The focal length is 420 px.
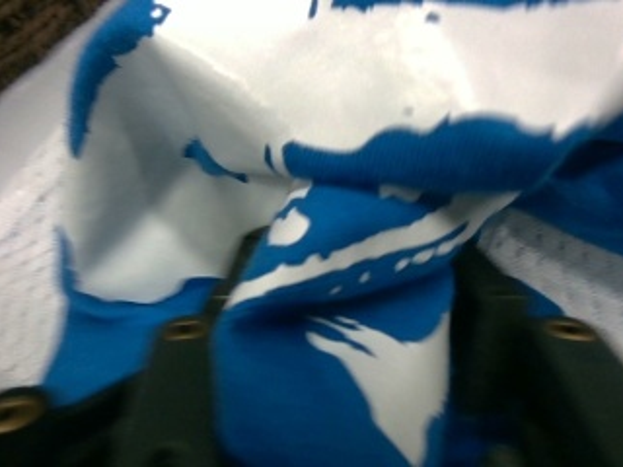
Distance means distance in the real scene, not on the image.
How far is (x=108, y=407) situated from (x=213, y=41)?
0.204 feet

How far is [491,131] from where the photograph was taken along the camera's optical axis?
2.42 inches

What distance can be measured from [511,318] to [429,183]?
0.028 meters

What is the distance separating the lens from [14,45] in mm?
152

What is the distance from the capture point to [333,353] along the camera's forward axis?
0.219 feet

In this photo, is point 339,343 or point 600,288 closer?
point 339,343

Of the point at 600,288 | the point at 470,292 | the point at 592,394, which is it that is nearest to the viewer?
the point at 592,394

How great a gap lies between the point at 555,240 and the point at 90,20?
186 mm

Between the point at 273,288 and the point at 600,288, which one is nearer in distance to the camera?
the point at 273,288

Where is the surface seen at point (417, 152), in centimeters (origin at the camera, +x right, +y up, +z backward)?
(1.6, 1.2, -6.4)

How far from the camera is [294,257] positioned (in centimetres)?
6.6

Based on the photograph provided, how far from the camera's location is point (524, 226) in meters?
0.097

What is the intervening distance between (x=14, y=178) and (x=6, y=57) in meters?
0.049

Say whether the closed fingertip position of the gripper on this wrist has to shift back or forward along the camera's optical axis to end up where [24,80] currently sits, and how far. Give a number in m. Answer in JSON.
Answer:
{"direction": "forward", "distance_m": 0.047}

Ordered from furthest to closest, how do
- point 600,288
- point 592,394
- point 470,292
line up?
1. point 600,288
2. point 470,292
3. point 592,394

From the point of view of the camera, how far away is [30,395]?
64 mm

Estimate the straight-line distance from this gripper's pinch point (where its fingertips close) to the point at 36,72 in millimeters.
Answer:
142

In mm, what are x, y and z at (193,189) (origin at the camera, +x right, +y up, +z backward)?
(-25, 9, -92)

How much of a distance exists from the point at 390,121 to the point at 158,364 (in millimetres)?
51

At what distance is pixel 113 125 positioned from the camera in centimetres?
8.3

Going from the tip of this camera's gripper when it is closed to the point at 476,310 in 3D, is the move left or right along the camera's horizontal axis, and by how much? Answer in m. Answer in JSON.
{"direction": "right", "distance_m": 0.019}

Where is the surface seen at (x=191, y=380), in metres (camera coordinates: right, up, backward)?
(-0.017, -0.021, -0.061)

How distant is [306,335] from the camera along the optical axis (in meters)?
0.069

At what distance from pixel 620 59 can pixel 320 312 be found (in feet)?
0.197

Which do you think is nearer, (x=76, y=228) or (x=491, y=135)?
(x=491, y=135)

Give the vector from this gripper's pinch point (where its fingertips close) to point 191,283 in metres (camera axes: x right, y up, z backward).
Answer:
(-0.037, -0.005, 0.019)

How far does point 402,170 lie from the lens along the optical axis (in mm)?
65
